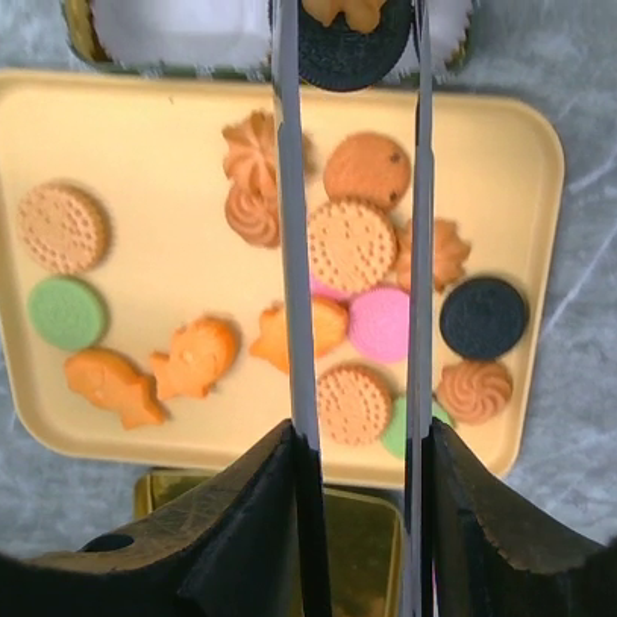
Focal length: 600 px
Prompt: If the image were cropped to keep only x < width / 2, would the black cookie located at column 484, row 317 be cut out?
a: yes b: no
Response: a

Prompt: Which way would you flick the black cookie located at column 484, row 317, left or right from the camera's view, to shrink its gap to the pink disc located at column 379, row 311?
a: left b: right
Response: a

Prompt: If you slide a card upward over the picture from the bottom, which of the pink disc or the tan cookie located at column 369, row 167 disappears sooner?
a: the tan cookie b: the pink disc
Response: b

